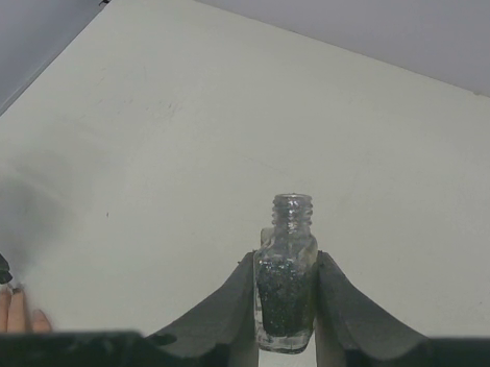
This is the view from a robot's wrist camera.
How much is the width of the small bottle at pixel (286, 260)? [mm] Leave out the unit. -> 18
How long is it, the small bottle at pixel (286, 260)? [mm] Leave out the unit. -> 46
distance from camera to the small bottle at pixel (286, 260)? [mm] Leave out the unit. -> 115
